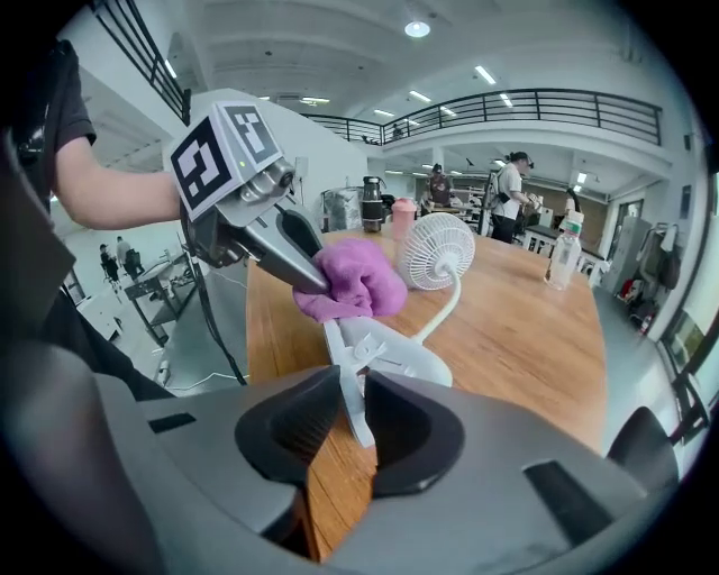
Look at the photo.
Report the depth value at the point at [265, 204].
That's 5.3 inches.

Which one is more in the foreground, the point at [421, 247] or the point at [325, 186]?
The closer one is the point at [421, 247].

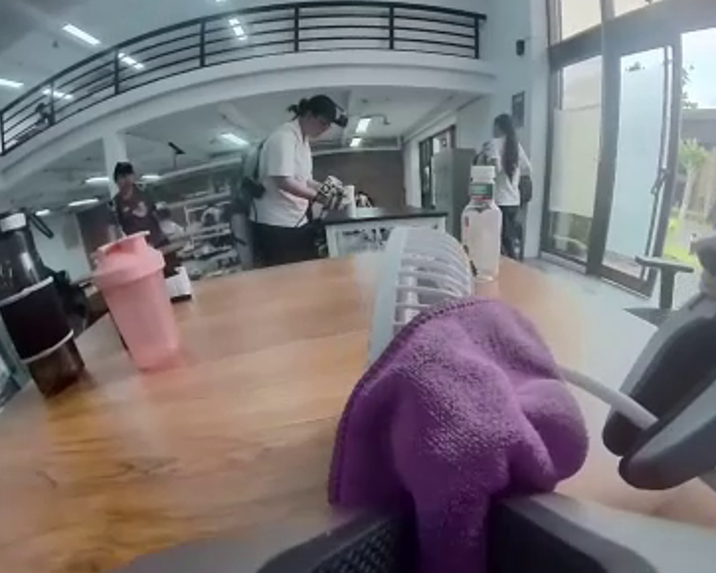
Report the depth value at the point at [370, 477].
That's 3.4 inches.

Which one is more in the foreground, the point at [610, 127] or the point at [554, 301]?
The closer one is the point at [554, 301].

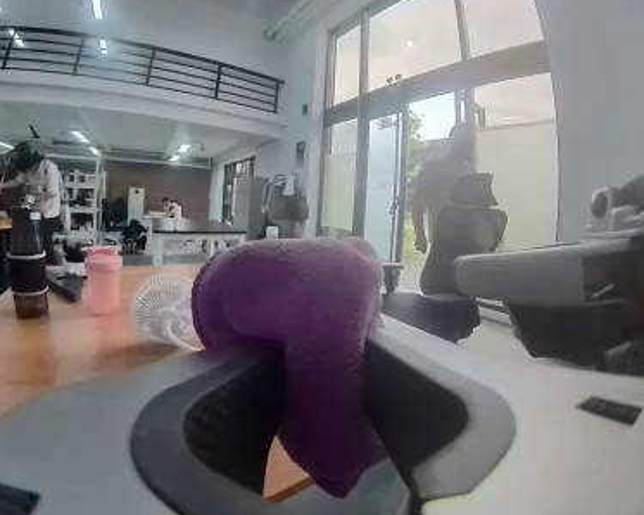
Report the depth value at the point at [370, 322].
That's 3.8 inches.

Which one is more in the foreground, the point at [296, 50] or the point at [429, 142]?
The closer one is the point at [429, 142].

